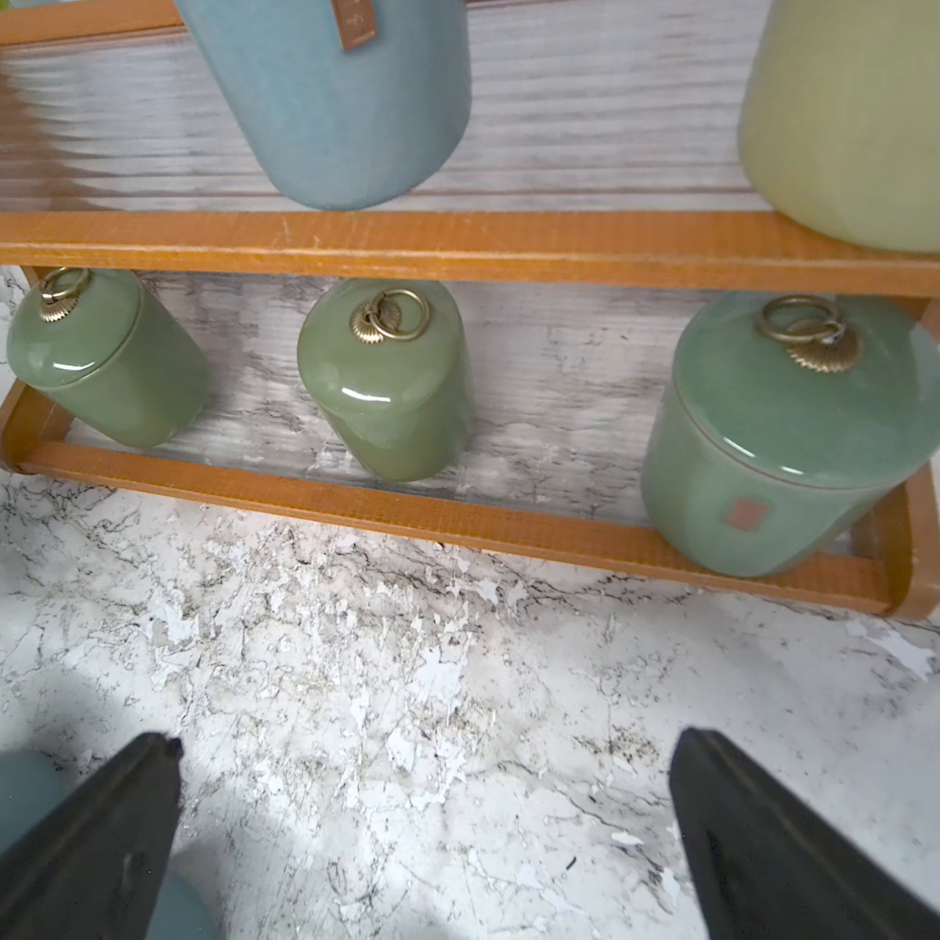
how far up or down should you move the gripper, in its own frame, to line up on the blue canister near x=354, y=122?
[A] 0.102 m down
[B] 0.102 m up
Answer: [B]
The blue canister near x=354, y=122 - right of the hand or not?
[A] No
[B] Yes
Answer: [A]
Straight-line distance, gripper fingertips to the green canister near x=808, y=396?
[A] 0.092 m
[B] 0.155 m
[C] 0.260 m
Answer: [B]
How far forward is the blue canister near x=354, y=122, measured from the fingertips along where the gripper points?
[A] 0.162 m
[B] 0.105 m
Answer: [B]
